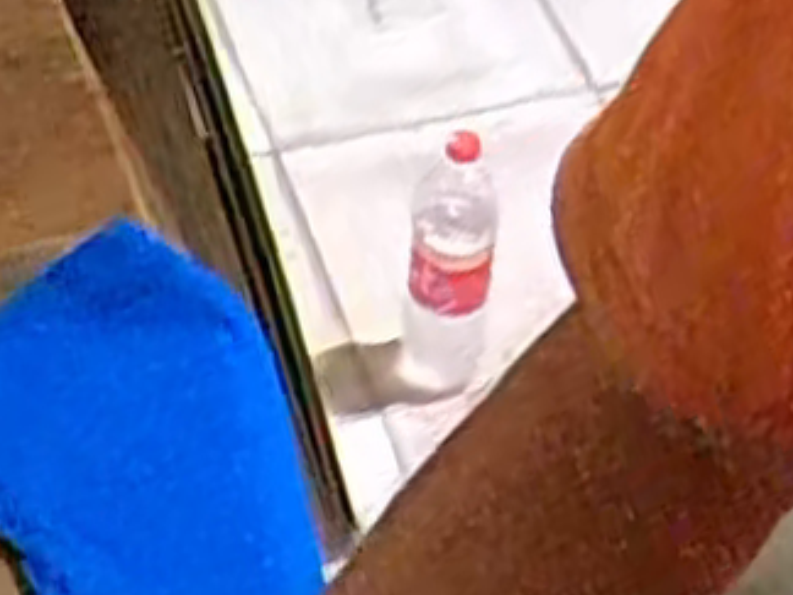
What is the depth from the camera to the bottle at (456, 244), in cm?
167.2
